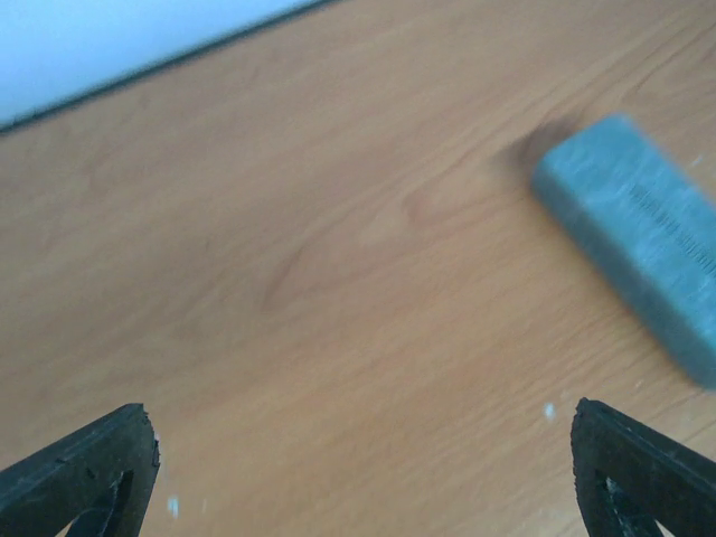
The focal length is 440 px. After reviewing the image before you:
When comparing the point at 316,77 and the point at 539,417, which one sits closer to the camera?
the point at 539,417

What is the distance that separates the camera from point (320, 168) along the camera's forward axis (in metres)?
0.301

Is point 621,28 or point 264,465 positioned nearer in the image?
point 264,465

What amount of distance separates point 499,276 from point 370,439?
0.405ft

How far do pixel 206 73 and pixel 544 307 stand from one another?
0.295m

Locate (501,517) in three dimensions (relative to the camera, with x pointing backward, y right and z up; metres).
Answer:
(-0.222, 0.076, -0.127)

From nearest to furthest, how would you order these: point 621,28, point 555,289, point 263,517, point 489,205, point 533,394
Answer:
point 263,517, point 533,394, point 555,289, point 489,205, point 621,28

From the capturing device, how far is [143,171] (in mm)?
302

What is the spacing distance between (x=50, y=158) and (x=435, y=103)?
27.9 centimetres

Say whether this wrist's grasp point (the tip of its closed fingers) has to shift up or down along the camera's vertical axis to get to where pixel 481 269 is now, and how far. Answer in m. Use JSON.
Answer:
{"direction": "up", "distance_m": 0.035}

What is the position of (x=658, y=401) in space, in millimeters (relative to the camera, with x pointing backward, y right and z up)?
(-242, 170, -73)

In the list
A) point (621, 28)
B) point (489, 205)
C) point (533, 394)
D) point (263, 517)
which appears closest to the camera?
point (263, 517)

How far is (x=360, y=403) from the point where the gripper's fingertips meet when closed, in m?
0.154

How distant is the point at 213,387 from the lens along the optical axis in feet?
0.814

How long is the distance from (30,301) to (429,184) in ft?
0.865

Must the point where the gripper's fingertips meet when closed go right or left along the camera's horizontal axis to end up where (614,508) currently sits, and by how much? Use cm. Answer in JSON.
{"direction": "right", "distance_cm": 4.7}

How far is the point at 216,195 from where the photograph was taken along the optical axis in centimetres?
29.4

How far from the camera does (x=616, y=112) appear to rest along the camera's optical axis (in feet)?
1.036

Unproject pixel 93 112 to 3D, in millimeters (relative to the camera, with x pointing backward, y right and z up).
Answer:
(-321, -193, 117)

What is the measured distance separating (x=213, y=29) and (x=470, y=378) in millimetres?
346

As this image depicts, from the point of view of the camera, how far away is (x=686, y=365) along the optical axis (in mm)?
241

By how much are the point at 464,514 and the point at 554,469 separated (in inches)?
2.11

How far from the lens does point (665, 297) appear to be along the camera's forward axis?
0.231 meters

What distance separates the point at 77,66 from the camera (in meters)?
0.342

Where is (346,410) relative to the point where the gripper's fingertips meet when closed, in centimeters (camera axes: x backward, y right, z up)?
(-14.8, -0.6, -4.3)

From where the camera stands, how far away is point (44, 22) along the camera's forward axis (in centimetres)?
30.7

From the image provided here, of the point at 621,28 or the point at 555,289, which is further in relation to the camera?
the point at 621,28
